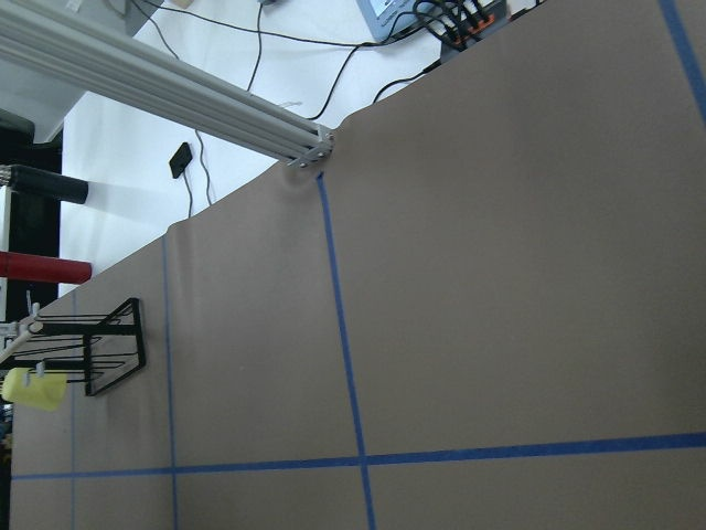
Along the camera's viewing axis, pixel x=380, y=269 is 57.6 cm out.
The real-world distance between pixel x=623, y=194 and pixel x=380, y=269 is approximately 25.7 cm.
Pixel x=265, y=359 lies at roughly 68.8 cm from the camera.
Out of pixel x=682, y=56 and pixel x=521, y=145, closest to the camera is pixel x=682, y=56.
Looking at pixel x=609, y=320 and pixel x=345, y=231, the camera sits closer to pixel x=609, y=320.
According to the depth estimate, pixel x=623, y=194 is 41.7 cm from the camera.
